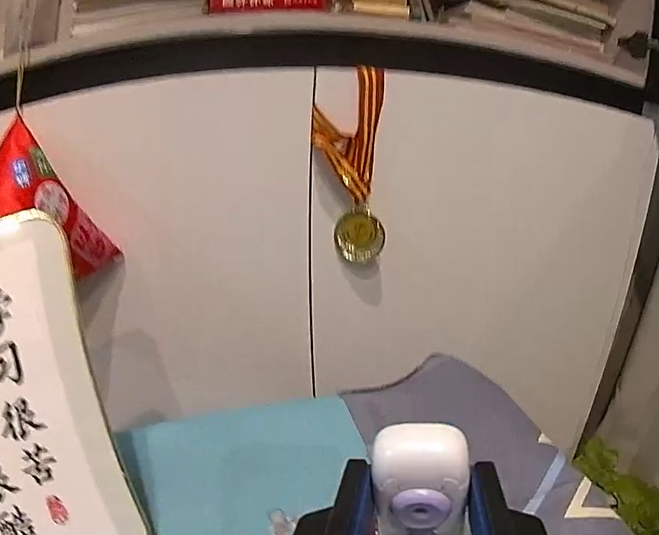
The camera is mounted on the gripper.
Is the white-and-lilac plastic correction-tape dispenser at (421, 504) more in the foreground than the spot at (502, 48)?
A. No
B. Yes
B.
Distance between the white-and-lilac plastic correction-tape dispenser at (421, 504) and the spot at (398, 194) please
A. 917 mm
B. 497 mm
B.
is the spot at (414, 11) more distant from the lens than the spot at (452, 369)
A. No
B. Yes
B.
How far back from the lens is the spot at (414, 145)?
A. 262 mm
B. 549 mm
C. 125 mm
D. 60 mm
B.
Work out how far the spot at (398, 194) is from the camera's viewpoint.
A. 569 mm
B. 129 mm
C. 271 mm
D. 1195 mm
A.
